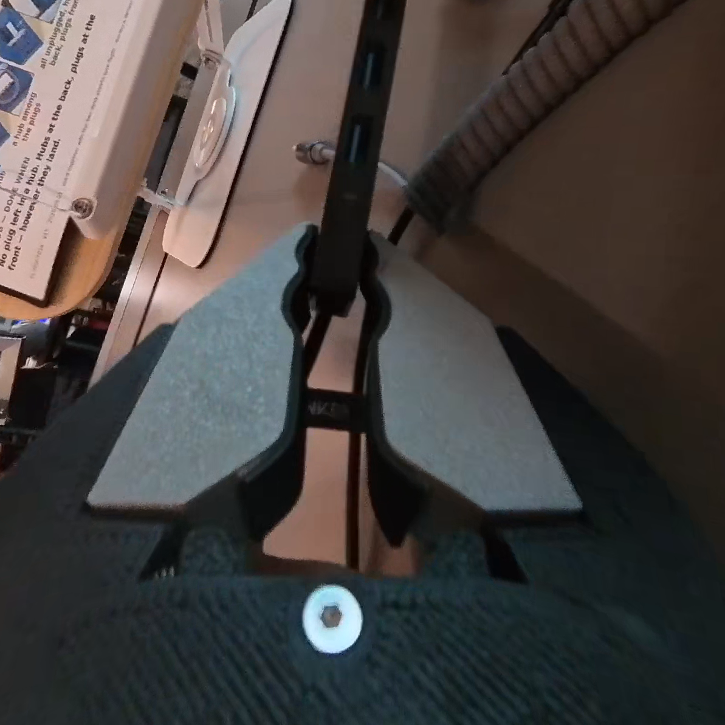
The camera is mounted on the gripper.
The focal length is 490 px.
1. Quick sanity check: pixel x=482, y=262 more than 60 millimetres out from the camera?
yep
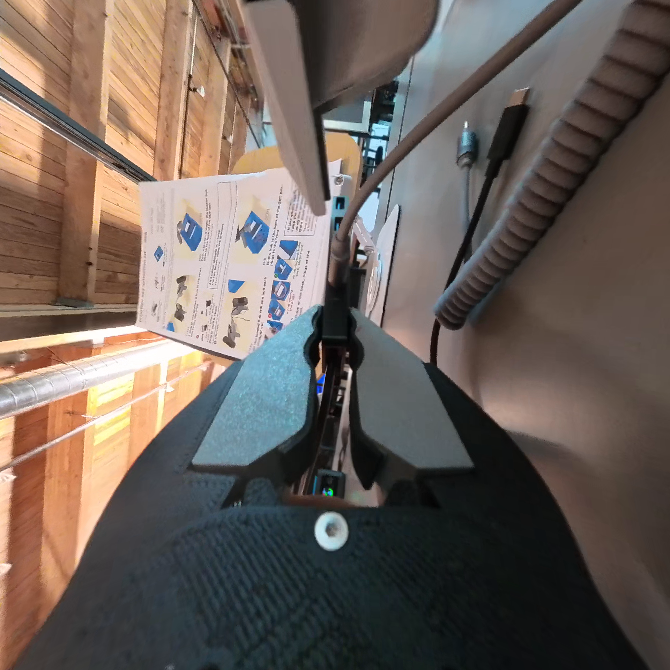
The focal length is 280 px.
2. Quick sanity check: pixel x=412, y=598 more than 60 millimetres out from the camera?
nope
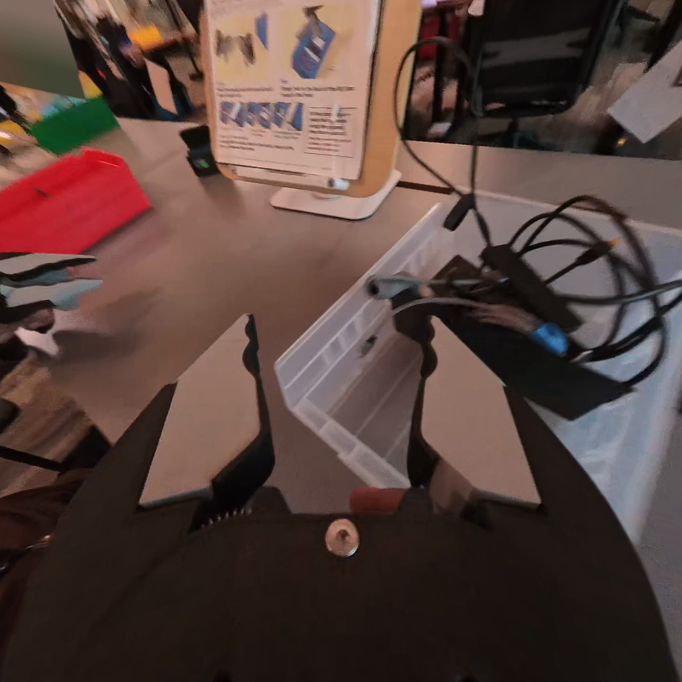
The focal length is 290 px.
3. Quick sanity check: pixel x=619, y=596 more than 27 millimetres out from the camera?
yep
